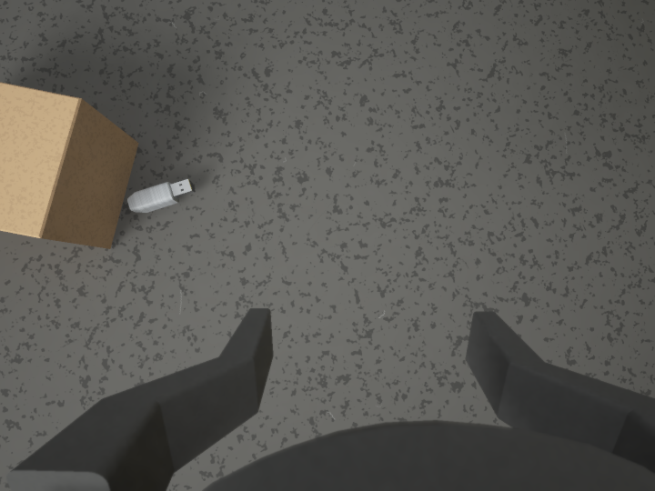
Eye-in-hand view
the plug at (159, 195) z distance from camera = 21cm
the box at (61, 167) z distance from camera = 16cm
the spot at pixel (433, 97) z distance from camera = 24cm
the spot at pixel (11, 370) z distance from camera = 21cm
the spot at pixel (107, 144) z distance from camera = 19cm
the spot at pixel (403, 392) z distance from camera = 21cm
